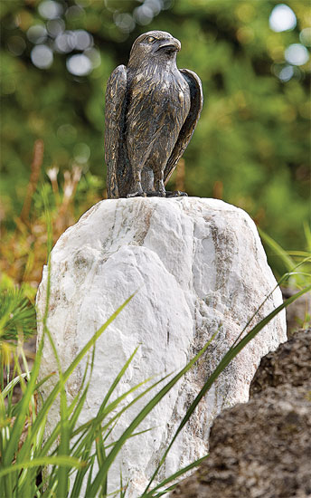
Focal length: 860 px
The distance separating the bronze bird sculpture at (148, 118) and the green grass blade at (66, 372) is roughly 0.5 meters.
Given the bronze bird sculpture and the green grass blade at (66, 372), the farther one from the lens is the bronze bird sculpture.
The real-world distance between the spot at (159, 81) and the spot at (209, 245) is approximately 0.3 meters.
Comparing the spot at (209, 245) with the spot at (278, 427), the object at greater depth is the spot at (209, 245).
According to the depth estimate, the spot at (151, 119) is 1.3 meters from the camera.
